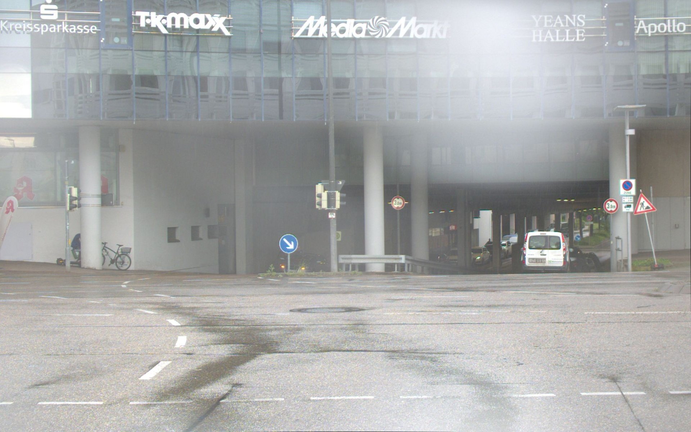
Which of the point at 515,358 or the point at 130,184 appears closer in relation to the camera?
the point at 515,358

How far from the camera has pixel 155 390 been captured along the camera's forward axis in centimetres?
1055

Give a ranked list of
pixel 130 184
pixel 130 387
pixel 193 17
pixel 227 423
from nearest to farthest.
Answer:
1. pixel 227 423
2. pixel 130 387
3. pixel 193 17
4. pixel 130 184

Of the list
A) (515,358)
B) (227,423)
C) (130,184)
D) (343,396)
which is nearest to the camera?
(227,423)

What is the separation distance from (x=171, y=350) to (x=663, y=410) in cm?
636

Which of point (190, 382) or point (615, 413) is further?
point (190, 382)

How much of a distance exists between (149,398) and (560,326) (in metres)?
7.63

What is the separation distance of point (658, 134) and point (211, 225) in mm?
20588

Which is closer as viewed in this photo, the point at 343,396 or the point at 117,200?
the point at 343,396

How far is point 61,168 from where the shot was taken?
4886cm

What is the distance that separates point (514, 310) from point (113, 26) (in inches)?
1134

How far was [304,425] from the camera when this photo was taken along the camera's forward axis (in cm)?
842

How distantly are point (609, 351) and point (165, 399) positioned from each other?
5.22 meters

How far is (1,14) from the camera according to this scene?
43258mm

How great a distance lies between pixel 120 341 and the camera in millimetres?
14686

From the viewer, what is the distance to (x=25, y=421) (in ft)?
29.0

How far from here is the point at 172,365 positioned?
40.1 ft

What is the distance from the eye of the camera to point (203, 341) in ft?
48.4

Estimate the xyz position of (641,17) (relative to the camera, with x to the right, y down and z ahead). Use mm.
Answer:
(11427, -7366, 47186)

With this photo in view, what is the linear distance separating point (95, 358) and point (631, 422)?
6.37m

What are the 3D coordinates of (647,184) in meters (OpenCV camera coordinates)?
(11.04, -0.97, 44.70)

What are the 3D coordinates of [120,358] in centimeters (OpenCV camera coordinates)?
(-234, 153, 1294)

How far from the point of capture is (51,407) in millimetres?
9347
